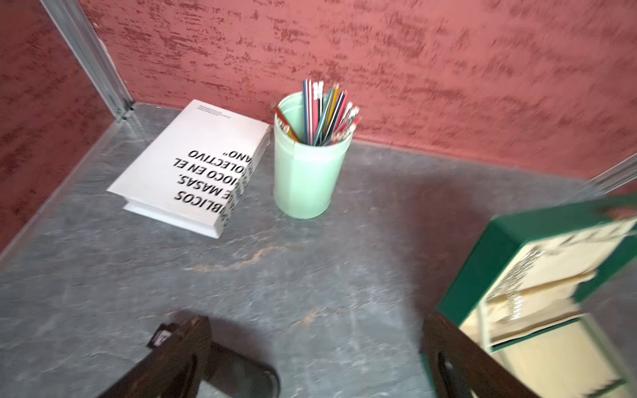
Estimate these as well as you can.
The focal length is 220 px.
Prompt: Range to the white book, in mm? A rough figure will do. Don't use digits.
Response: Three hundred fifty-six millimetres

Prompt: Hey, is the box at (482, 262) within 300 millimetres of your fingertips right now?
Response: Yes

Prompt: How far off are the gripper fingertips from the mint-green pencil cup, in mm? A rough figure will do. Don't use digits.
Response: Two hundred twelve millimetres

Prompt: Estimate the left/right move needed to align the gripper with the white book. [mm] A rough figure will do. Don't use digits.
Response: One hundred ninety-five millimetres left

